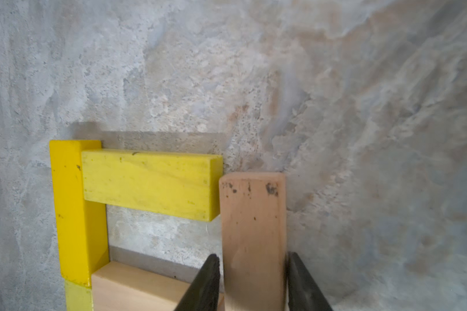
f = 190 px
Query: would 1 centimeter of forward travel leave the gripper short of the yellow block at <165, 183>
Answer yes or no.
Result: yes
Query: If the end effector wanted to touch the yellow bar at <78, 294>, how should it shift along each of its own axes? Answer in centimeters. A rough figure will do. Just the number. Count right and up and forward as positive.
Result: -12, -6, 2
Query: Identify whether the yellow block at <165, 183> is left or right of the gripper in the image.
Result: left
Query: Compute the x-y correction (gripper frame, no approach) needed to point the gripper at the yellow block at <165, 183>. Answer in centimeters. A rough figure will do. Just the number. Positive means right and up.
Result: -4, 3
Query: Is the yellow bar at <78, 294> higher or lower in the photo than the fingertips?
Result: lower
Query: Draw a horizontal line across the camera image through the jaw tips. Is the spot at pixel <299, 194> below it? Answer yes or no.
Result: no
